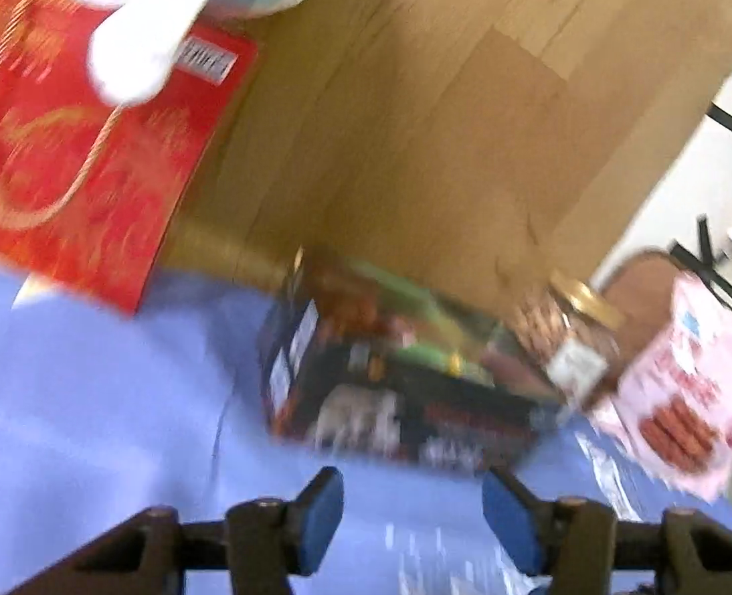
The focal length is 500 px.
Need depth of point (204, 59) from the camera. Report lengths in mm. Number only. 256
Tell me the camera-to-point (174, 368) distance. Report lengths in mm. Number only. 293
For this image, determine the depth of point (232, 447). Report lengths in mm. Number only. 262
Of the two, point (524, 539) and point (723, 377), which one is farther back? point (723, 377)
